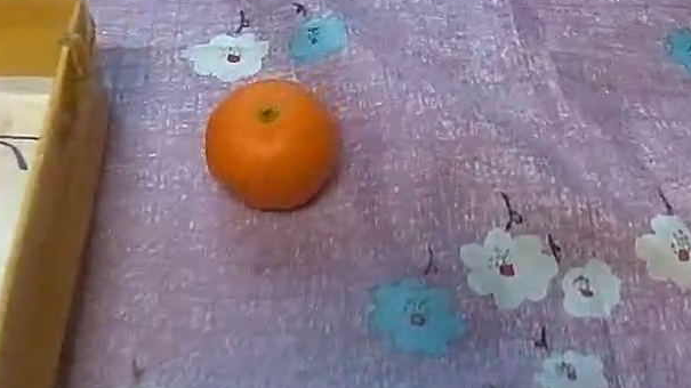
the orange fruit near (x=268, y=143) grip opening: 3.5 centimeters.
the orange fruit near (x=268, y=143) camera depth: 17.7 centimeters.
